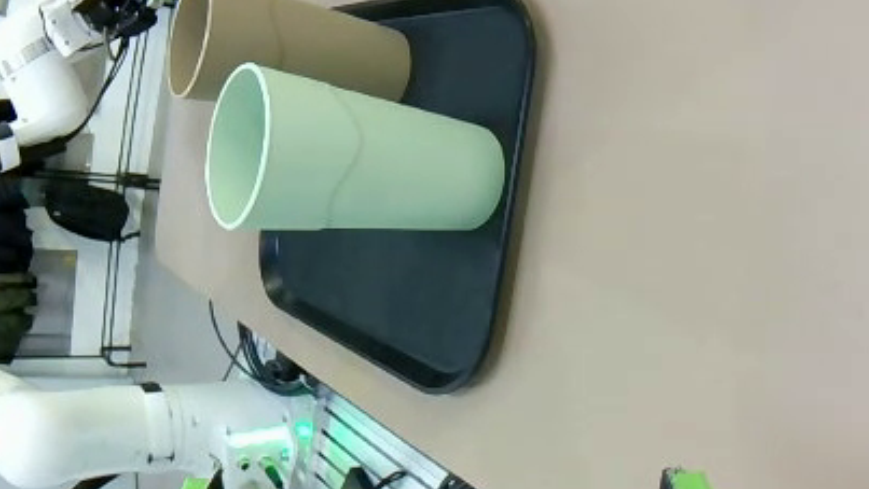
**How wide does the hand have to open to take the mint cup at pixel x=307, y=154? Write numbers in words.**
seven centimetres

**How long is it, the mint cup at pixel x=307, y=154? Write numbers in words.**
seventeen centimetres

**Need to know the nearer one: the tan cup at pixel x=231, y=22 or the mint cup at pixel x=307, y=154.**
the mint cup

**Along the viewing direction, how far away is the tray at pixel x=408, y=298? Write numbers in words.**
fifty-five centimetres

